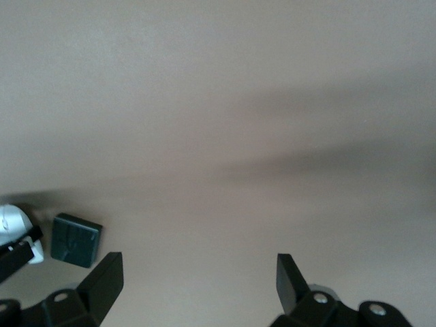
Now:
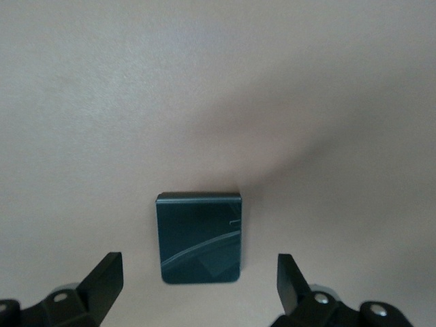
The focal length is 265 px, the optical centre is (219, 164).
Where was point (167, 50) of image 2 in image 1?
[77, 150]
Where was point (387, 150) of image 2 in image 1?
[182, 231]
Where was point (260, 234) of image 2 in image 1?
[109, 248]
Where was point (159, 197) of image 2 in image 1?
[57, 217]
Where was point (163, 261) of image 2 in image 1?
[52, 246]
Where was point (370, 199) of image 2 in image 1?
[170, 251]
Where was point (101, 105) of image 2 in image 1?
[38, 163]
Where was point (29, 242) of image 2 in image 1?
out of view
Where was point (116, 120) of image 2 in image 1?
[44, 172]
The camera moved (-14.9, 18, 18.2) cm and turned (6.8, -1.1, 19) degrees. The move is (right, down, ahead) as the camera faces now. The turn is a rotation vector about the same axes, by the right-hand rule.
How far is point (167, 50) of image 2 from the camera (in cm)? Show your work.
In image 1: (77, 150)
Lens distortion: small
Without the rotation = (77, 150) rotated by (-6.8, 1.1, -19) degrees = (90, 227)
Parallax in y = 227 - 50 = 177 px
Pixels from centre = 227 - 164 = 63 px
Depth = (focal length * move down - pixels from centre * move ahead) / parallax = (265 * 18 - 63 * 18.2) / 177 = (4770 - 1146.6) / 177 = 3623.4 / 177 = 20.5 cm
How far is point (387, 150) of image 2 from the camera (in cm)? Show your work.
In image 1: (182, 231)
Lens distortion: small
Without the rotation = (182, 231) rotated by (-6.8, 1.1, -19) degrees = (216, 273)
Parallax in x = 216 - 387 = -171 px
Pixels from centre = 216 - 219 = -3 px
Depth = (focal length * move right - pixels from centre * move ahead) / parallax = (265 * (-14.9) - (-3) * 18.2) / (-171) = (-3948.5 - (-54.6)) / (-171) = -3893.9 / (-171) = 22.8 cm
